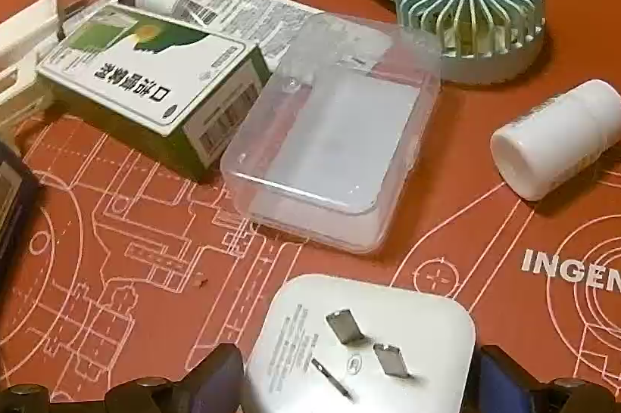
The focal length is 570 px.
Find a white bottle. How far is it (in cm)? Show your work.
Pixel: (576, 125)
Edges: (539, 105), (583, 168)
Apparent size = sqrt((583 - 539)**2 + (168 - 105)**2) = 77 px
Actual size ~ 2.6 cm
Depth = focal length * actual size / apparent size = 570 * 2.6 / 77 = 19.2 cm
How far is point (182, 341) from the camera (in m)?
0.188
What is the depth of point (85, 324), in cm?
19.8
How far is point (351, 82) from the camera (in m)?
0.232
